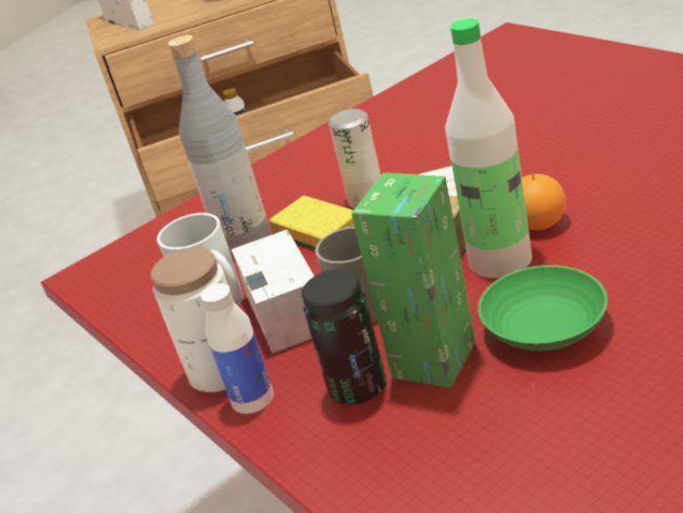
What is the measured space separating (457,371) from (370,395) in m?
0.10

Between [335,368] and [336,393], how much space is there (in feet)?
0.12

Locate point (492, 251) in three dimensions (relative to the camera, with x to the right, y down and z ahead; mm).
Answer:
(175, -6, 1106)

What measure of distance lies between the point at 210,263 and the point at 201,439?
107.5 centimetres

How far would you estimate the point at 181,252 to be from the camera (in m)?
1.03

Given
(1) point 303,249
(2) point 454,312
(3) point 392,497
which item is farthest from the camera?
(1) point 303,249

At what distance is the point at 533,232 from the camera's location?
1188 mm

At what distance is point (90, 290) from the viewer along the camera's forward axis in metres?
1.30

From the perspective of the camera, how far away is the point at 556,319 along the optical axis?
1034 mm

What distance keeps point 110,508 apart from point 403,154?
966 mm

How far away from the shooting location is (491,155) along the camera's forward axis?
1.04 metres

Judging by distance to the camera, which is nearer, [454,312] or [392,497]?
[392,497]

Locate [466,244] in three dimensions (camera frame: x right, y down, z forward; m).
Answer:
(0.149, -0.015, 1.131)

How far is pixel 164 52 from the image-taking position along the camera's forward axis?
207.4cm

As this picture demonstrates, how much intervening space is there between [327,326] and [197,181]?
0.38 meters

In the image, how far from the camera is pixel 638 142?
1313 mm

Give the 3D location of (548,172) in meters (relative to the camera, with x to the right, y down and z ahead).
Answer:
(0.282, -0.114, 1.300)

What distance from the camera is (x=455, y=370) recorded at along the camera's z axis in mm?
991

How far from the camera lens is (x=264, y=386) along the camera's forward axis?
101.4cm

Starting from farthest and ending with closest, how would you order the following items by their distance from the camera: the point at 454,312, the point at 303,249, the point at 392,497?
1. the point at 303,249
2. the point at 454,312
3. the point at 392,497

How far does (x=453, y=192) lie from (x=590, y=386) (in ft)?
1.31

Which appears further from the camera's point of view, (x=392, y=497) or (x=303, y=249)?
(x=303, y=249)
